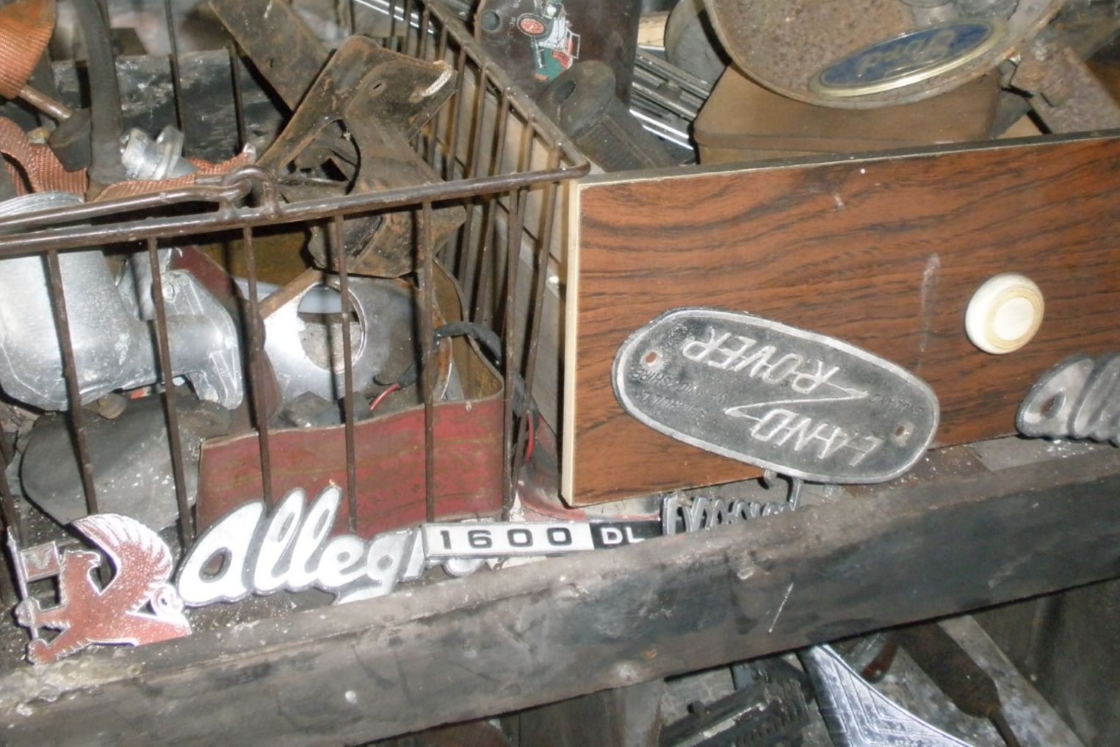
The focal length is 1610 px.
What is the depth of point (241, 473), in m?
0.66
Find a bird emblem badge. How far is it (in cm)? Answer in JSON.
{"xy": [95, 601], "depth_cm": 63.9}
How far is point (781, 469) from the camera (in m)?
0.71
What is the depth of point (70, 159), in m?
0.74
